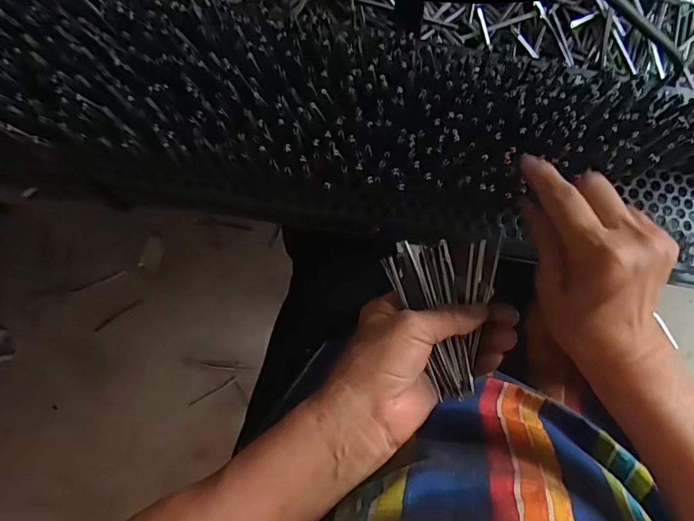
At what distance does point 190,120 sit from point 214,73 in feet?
0.112

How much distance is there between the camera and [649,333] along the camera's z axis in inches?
10.39

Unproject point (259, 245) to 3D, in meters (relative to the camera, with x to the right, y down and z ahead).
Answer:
(-0.161, -0.024, 1.000)

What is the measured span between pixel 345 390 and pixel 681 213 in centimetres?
29.2

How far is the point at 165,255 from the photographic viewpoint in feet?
3.257

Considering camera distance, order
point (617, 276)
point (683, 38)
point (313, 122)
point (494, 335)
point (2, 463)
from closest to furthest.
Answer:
point (617, 276), point (494, 335), point (313, 122), point (683, 38), point (2, 463)

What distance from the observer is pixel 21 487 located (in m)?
0.988

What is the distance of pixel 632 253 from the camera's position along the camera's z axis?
23.5 centimetres

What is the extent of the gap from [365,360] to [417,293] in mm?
64

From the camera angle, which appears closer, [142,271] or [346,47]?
[346,47]

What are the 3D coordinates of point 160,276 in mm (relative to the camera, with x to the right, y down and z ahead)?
(-342, 37, 989)

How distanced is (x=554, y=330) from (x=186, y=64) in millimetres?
290

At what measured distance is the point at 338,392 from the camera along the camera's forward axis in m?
0.278

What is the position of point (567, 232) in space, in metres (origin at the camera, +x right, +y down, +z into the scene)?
(0.123, -0.016, 0.255)

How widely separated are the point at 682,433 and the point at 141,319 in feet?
3.045

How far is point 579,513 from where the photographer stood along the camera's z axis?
258 mm

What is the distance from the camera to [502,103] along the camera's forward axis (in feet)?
1.071

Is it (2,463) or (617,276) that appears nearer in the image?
(617,276)

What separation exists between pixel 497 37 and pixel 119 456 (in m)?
0.971

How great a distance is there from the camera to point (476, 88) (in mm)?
329

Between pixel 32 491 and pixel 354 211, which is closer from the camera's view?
pixel 354 211

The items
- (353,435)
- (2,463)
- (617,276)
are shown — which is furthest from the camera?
(2,463)

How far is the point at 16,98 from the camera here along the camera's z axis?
357mm
